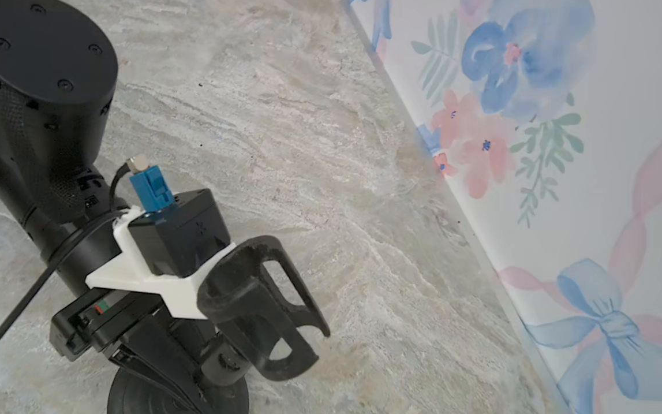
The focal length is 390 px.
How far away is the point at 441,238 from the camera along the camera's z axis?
0.525 metres

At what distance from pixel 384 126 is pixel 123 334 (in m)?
0.473

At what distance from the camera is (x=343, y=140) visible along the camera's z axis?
0.545m

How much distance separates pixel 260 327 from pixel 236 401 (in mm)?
205

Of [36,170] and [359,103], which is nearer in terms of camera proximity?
[36,170]

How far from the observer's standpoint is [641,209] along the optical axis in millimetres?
435

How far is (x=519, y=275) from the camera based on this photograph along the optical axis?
53.5 cm

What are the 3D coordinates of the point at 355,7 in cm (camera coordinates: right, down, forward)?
(3.5, -32.1, 75.0)

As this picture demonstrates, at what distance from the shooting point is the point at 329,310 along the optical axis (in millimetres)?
400

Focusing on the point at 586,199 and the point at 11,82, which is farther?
the point at 586,199

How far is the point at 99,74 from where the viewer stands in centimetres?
17.4

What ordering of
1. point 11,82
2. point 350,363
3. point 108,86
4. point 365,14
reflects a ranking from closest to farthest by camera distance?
point 11,82 → point 108,86 → point 350,363 → point 365,14

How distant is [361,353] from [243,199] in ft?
0.653

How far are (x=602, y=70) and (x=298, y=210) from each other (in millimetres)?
331

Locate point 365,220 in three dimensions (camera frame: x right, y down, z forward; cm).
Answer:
(3.7, 1.8, 48.6)

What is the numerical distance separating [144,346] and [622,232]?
470mm

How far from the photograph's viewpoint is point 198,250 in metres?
0.156

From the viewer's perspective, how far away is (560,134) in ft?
1.610

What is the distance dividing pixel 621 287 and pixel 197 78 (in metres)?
0.525

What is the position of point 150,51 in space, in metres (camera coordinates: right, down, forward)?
(-0.228, -0.180, 0.484)

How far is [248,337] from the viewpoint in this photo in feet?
0.459

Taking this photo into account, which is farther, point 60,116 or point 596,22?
point 596,22

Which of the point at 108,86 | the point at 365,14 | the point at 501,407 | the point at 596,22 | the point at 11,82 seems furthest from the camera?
the point at 365,14
